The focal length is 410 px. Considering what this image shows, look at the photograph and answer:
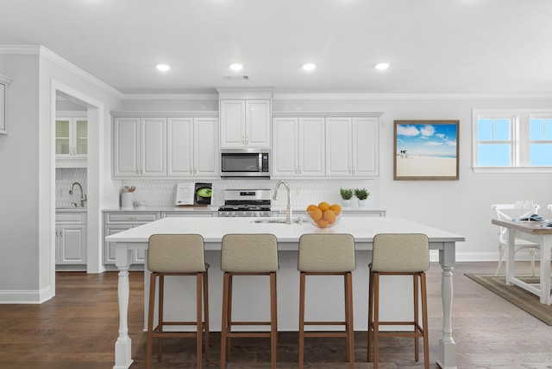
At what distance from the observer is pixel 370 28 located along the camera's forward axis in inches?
145

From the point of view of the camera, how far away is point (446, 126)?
20.8ft

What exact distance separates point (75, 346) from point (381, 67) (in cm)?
424

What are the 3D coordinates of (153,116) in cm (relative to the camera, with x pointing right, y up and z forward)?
(-183, 101, 605)

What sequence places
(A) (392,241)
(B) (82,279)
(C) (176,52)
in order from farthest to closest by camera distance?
(B) (82,279) > (C) (176,52) > (A) (392,241)

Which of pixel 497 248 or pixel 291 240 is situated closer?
pixel 291 240

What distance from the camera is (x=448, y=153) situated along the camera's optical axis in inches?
250

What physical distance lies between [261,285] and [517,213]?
4.84 m

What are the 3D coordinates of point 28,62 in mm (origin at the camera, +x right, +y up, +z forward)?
(-2599, 1275, 4266)

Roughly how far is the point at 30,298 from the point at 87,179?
78.1 inches

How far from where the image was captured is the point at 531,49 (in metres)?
4.24

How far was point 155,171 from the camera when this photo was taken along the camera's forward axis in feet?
20.0

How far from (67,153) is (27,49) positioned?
2.09 meters

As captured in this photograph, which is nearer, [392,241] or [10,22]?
[392,241]

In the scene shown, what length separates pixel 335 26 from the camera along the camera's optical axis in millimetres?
3623

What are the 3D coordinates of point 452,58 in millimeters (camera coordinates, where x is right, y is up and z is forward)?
(1965, 1403, 4535)

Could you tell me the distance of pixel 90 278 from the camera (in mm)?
5367

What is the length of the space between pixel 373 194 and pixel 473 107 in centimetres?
208

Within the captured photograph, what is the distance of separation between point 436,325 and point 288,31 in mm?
2941

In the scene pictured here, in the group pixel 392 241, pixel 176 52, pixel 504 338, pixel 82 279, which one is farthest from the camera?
pixel 82 279

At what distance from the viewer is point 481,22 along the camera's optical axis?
11.6 feet

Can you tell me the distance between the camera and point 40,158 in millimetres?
4293

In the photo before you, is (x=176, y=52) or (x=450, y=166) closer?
(x=176, y=52)
